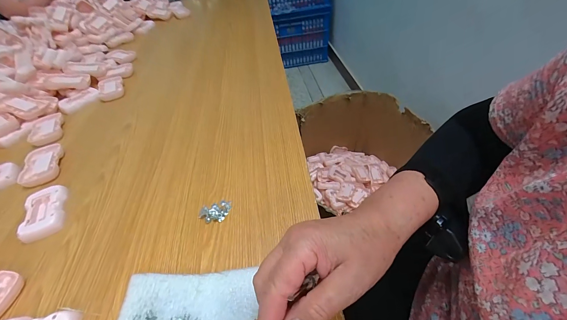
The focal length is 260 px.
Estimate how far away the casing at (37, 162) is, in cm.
45.5
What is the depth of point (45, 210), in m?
0.373
